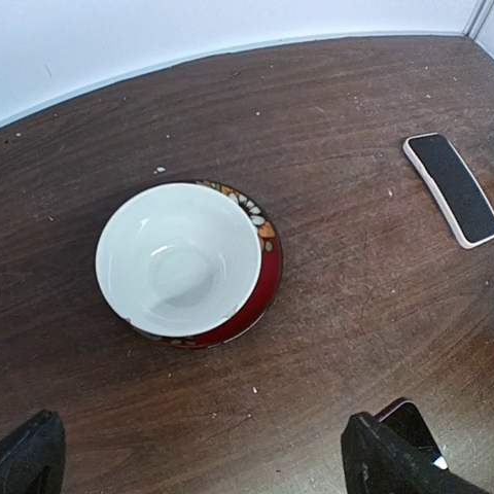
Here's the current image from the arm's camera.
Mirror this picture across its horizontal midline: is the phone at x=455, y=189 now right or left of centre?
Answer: right
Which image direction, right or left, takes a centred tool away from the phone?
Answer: left
